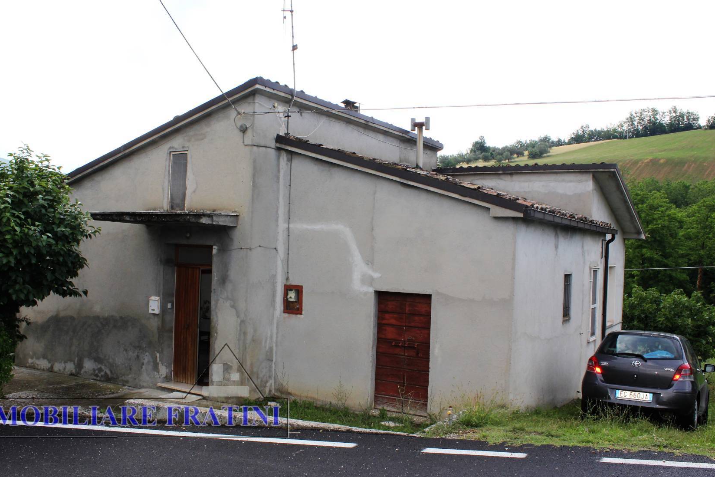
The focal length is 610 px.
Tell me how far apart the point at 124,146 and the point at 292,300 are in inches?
172

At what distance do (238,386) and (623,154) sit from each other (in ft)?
246

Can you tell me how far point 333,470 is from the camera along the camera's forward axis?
19.3 feet

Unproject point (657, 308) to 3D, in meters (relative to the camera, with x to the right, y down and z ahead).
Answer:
(9.32, 2.18, 19.36)

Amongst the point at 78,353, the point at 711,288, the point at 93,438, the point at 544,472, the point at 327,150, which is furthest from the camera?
the point at 711,288

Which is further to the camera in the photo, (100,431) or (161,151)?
(161,151)

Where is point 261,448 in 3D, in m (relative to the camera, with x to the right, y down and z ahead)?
(-1.06, 2.30, 6.79)

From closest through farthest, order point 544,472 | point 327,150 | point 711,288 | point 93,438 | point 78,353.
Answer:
1. point 544,472
2. point 93,438
3. point 327,150
4. point 78,353
5. point 711,288

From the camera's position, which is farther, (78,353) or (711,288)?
(711,288)

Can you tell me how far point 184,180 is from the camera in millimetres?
10883

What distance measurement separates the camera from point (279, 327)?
405 inches

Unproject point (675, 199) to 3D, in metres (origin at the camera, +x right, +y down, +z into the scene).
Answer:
(30.55, -3.82, 59.72)

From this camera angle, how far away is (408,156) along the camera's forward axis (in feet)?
47.5

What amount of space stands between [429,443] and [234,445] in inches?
86.7

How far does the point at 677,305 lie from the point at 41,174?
58.4 feet

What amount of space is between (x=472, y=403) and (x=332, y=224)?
137 inches

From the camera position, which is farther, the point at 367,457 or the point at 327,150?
the point at 327,150

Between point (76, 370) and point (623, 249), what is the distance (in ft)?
47.4

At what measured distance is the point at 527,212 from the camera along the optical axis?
336 inches

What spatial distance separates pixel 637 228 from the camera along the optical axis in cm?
1659

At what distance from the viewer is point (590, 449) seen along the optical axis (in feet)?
21.7

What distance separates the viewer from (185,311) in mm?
10812

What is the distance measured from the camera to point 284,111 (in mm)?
10553
